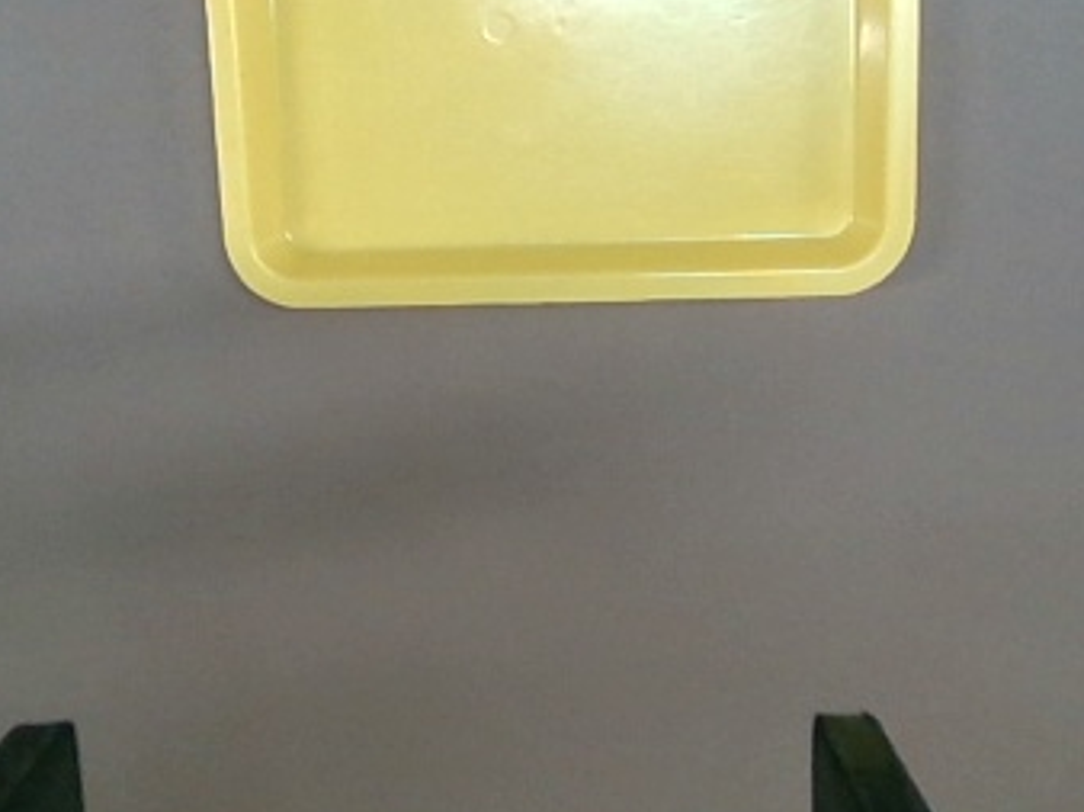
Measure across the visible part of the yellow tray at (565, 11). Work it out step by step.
True size ≈ 33.3 cm
Endpoints: (211, 21), (916, 2)
Size in the image = √((916 - 211)² + (21 - 2)²) = 705 px
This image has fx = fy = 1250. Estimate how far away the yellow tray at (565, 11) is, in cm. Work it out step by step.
Distance from the camera = focal length · true size / size in the image = 1250 · 33.3 / 705 = 59.0 cm
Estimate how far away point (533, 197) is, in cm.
62.1
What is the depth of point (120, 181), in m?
0.632
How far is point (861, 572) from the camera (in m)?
0.646
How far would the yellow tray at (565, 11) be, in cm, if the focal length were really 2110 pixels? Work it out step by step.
Distance from the camera = focal length · true size / size in the image = 2110 · 33.3 / 705 = 99.7 cm
